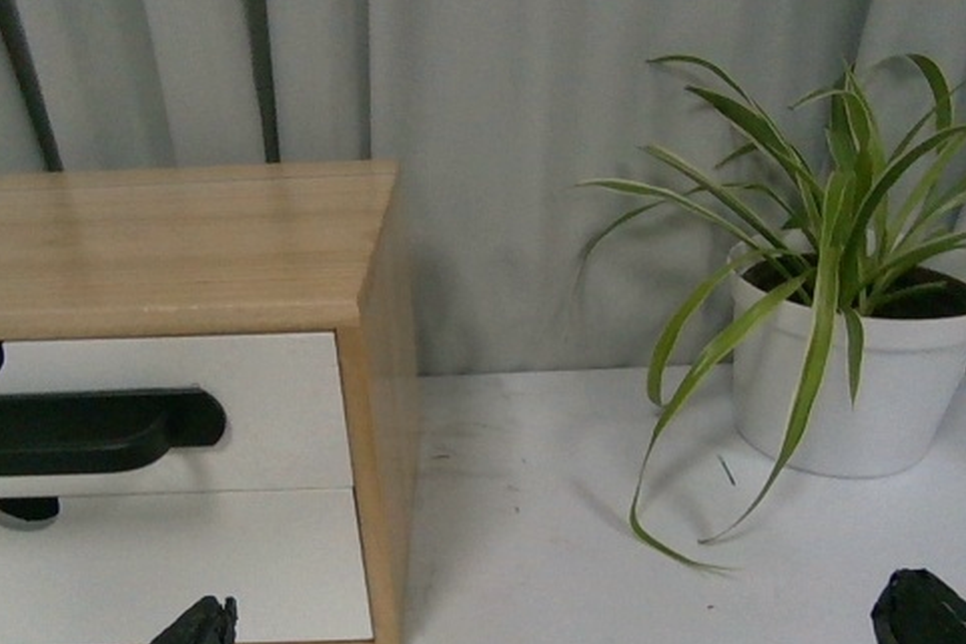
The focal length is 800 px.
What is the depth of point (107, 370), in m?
0.347
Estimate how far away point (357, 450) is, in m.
0.373
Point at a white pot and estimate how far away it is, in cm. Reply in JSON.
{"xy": [882, 432], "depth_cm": 55.8}
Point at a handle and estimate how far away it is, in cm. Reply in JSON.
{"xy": [85, 432], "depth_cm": 34.3}
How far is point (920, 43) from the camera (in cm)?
56.6
